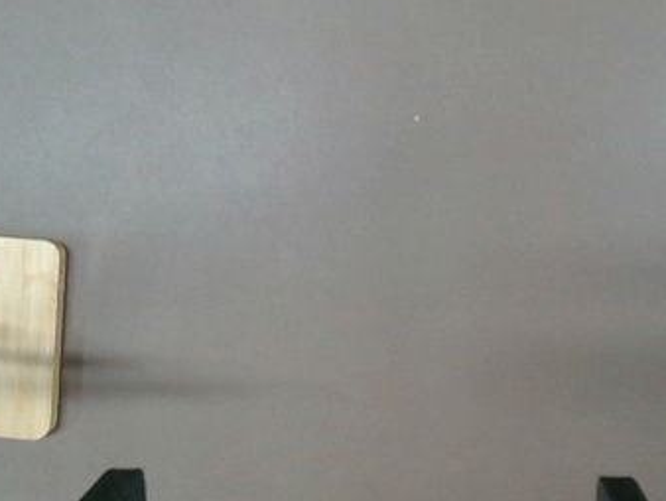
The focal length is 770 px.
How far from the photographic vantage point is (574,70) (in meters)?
0.587

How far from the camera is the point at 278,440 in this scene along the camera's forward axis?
636 mm

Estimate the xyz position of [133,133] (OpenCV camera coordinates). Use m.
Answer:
(-0.159, -0.095, 0.631)

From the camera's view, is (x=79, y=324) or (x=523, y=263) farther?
(x=79, y=324)

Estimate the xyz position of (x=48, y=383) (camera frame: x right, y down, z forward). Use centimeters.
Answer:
(-22.7, 10.6, 64.4)

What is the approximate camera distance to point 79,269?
64.4cm

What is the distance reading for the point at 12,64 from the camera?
2.094 ft

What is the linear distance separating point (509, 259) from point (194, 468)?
1.013 feet

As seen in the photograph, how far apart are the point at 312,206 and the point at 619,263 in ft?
0.825

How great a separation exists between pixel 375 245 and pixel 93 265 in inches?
9.01

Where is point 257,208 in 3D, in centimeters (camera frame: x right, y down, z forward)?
(-6.0, -3.4, 62.4)

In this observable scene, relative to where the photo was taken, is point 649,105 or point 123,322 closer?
point 649,105

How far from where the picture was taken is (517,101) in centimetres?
59.4

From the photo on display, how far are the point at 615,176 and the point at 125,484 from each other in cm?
52.4

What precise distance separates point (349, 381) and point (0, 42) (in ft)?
1.282

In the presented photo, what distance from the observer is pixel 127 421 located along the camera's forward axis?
64.9 centimetres

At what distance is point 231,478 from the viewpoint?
2.108ft

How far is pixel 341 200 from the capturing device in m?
0.616

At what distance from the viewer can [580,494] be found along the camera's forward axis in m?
0.610

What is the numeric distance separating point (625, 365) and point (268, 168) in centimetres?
32.9
